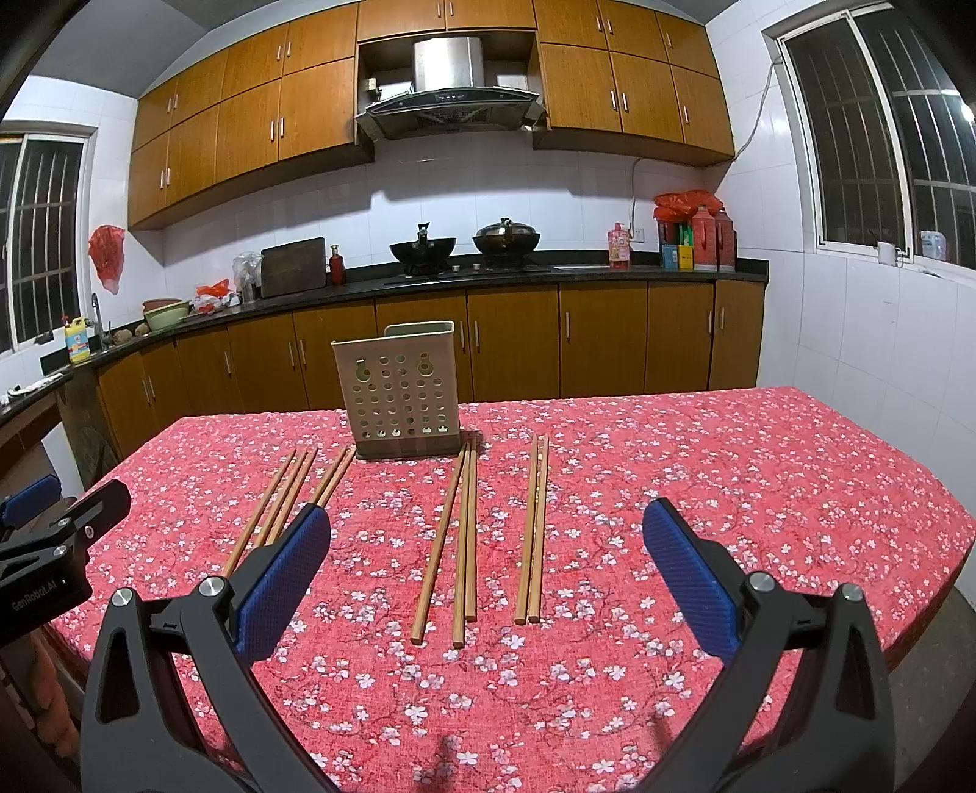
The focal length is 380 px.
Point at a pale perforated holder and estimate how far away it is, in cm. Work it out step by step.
Position in the image: (398, 381)
Edges: (343, 394), (456, 387)
Size in pixels = sqrt((456 - 343)^2 + (394 - 387)^2) = 113 px
True size ≈ 12.7 cm
Depth = focal length * true size / size in pixels = 380 * 12.7 / 113 = 42.7 cm
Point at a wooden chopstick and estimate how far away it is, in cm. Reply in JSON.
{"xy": [418, 629], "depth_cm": 20.4}
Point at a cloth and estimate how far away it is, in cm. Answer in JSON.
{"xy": [577, 700], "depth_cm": 15.2}
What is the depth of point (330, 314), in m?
1.439
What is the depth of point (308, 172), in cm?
162.2
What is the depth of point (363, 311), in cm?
144.9
